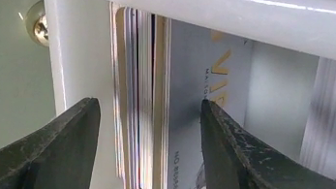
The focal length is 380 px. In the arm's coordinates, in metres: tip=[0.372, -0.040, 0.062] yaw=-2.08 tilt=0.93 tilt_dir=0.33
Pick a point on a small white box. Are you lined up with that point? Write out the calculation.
Small white box: at (243, 1)
Where the gripper would land if lowered straight down: (168, 109)
Error right in the image ≈ 0.052 m
Error up in the image ≈ 0.051 m
Image right, in the arm's axes = (cos(yaw), sin(yaw)) = (cos(-2.08), sin(-2.08)) = (-0.487, -0.873)
Image up, in the arm's axes = (-sin(yaw), cos(yaw)) = (0.873, -0.487)
Move = error right × image right + error up × image up = 0.052 × (-0.487, -0.873) + 0.051 × (0.873, -0.487) = (0.019, -0.070) m
Target = tip + move = (0.372, -0.040) + (0.019, -0.070) = (0.391, -0.110) m
Length of the move = √(0.019² + (-0.070)²) = 0.073 m
Lined up (within 0.02 m)? 0.073 ≥ 0.02, so no
